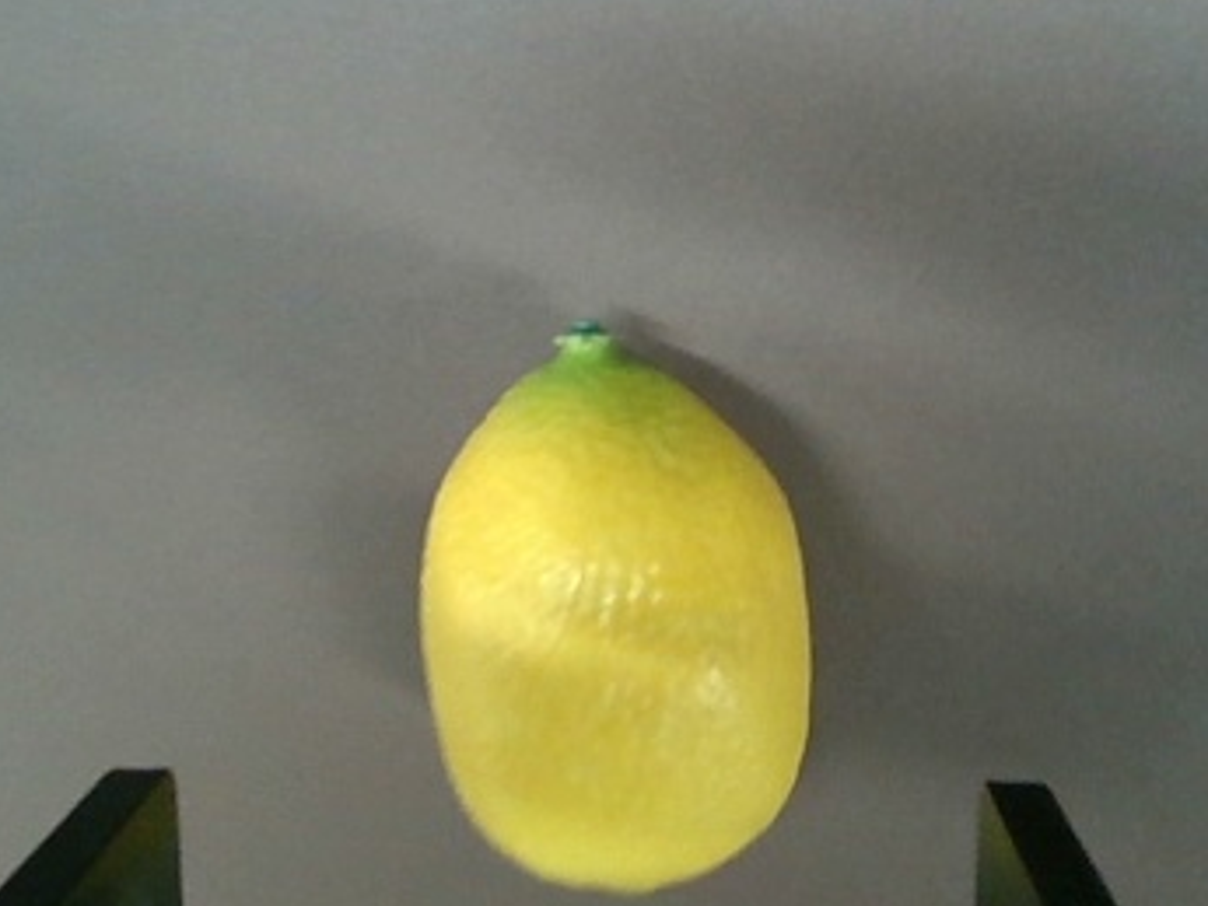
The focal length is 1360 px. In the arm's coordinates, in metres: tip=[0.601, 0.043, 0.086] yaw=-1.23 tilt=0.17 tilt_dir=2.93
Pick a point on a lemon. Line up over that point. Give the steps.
Lemon: at (614, 613)
Spot straight below the gripper: (612, 717)
Gap right in the image ≈ 0.001 m
Gap up in the image ≈ 0.015 m
Image right, in the arm's axes = (cos(yaw), sin(yaw)) = (cos(-1.23), sin(-1.23)) = (0.334, -0.942)
Image up, in the arm's axes = (-sin(yaw), cos(yaw)) = (0.942, 0.334)
Move = gap right × image right + gap up × image up = 0.001 × (0.334, -0.942) + 0.015 × (0.942, 0.334) = (0.014, 0.004) m
New position = tip + move = (0.601, 0.043) + (0.014, 0.004) = (0.615, 0.047) m
Length of the move = √(0.014² + 0.004²) = 0.015 m
Lined up already (within 0.02 m)? 0.015 < 0.02, so yes
